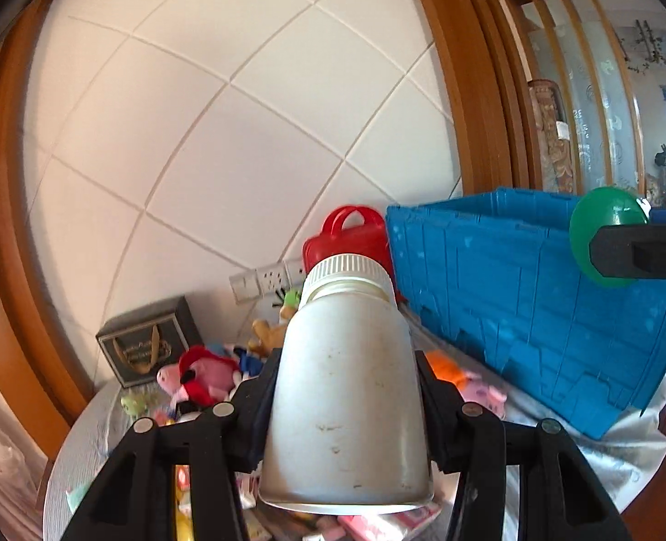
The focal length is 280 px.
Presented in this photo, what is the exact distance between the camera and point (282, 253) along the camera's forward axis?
0.815 metres

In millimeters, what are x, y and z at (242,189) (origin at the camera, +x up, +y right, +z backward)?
(226, -250, -729)

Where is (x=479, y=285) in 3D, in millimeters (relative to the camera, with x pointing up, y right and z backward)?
(-20, 219, -380)

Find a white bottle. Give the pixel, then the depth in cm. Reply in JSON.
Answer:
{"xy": [346, 400], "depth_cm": 7.2}

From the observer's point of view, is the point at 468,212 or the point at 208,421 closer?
the point at 208,421

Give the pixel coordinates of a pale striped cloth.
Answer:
(593,457)

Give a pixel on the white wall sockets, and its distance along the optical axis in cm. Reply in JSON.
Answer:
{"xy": [264, 281], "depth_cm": 80.2}

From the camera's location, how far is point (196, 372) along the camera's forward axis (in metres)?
0.383

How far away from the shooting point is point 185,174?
65.8 cm

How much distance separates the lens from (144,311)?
2.092 feet

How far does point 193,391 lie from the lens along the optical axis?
383 millimetres

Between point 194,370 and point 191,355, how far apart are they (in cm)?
3.6

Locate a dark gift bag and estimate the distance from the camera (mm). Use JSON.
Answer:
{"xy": [149, 345], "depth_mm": 595}

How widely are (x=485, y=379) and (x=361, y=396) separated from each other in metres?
0.484

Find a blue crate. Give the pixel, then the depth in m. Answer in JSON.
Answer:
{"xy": [529, 308], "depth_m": 0.296}

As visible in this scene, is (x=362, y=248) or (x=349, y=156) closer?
(x=362, y=248)

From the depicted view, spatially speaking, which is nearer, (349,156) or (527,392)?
(527,392)

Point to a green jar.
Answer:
[599,207]

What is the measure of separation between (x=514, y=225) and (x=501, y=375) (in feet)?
0.876

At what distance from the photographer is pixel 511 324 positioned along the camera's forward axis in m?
0.333

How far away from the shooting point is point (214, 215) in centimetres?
71.7

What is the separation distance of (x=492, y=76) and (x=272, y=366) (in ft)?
3.934

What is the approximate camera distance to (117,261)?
629mm
